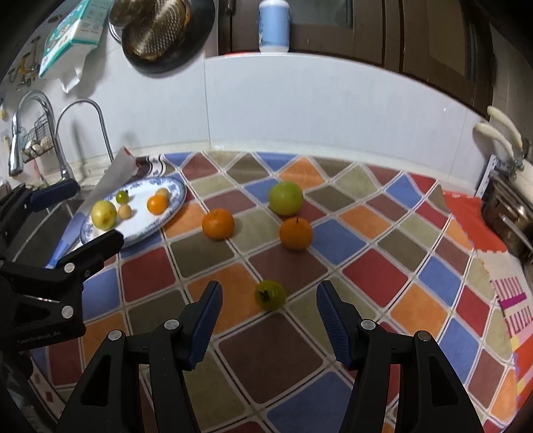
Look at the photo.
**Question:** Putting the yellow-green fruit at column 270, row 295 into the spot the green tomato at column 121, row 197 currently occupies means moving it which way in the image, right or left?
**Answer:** left

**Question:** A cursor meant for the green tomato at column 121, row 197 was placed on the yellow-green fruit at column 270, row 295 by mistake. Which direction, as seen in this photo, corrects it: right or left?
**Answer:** left

